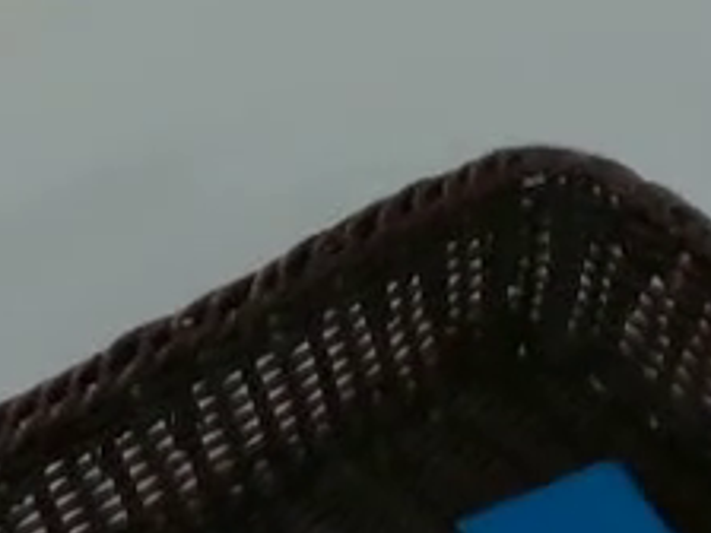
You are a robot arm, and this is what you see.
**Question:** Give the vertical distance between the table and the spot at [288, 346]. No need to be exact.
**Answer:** 47mm.

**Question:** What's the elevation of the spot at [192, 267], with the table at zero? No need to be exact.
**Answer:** 0mm.

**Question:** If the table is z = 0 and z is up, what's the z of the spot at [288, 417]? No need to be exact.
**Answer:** 25mm.

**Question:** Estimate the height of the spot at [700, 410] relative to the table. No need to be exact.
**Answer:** 23mm.

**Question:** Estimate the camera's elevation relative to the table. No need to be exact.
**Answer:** 457mm.

